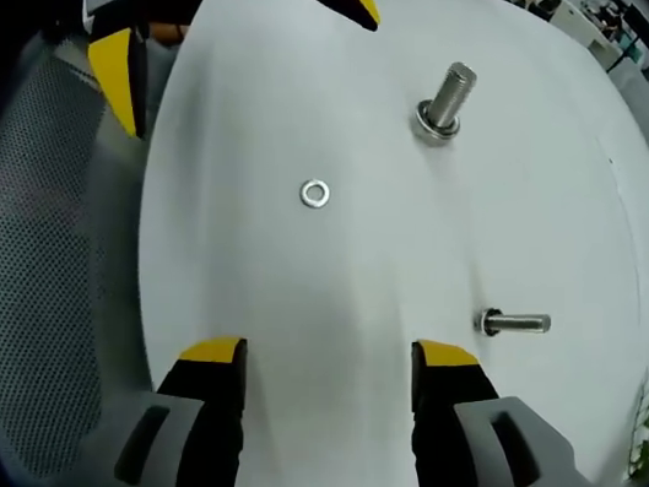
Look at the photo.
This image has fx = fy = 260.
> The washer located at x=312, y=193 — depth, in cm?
Roughly 16.5 cm.
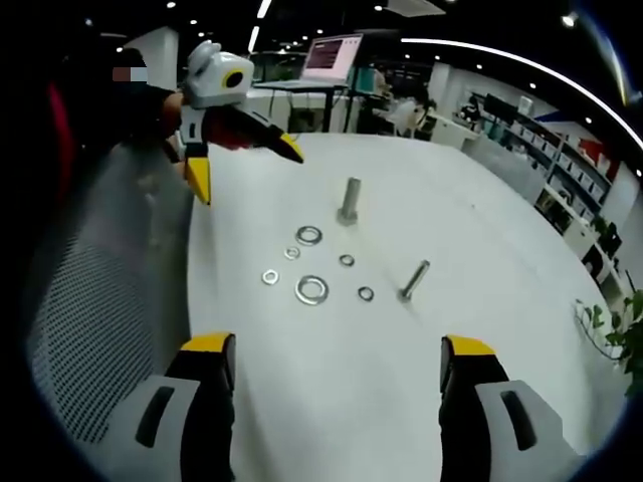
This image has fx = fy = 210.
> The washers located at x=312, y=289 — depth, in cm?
Roughly 22.5 cm.
